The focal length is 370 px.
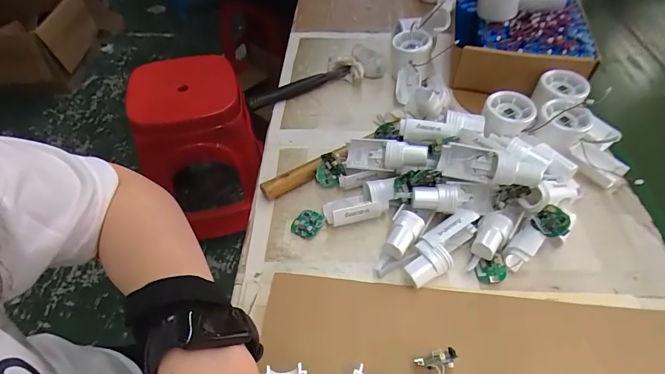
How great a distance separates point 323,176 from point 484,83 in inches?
11.08

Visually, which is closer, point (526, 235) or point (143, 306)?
point (143, 306)

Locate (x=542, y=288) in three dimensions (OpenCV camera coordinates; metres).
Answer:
(0.207, 0.100, 0.363)

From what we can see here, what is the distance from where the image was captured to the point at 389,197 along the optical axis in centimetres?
39.5

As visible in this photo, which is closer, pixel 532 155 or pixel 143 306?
pixel 143 306

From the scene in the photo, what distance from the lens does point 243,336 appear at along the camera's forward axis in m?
0.22

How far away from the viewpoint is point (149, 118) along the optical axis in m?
0.87

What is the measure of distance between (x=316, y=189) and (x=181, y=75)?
28.26 inches

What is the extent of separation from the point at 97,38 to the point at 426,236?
7.439 ft

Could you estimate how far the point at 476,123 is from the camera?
1.370 feet

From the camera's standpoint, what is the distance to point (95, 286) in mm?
1127

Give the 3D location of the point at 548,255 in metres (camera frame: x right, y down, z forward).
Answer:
(0.225, 0.071, 0.384)

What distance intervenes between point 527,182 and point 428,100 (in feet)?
0.49

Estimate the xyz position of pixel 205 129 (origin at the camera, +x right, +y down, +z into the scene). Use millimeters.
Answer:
(-318, -143, 921)

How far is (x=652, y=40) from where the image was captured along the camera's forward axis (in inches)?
39.15

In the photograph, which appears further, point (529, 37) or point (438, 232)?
point (529, 37)

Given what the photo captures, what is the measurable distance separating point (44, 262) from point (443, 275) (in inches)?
12.91

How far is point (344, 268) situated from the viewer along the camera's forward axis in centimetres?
37.0

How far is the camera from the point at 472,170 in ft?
1.23

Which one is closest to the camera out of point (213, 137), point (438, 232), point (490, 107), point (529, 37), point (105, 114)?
point (438, 232)

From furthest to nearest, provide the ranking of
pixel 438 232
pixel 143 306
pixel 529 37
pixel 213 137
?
pixel 213 137
pixel 529 37
pixel 438 232
pixel 143 306

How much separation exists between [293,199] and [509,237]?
0.764 ft

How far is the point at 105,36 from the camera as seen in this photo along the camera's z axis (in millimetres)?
1972
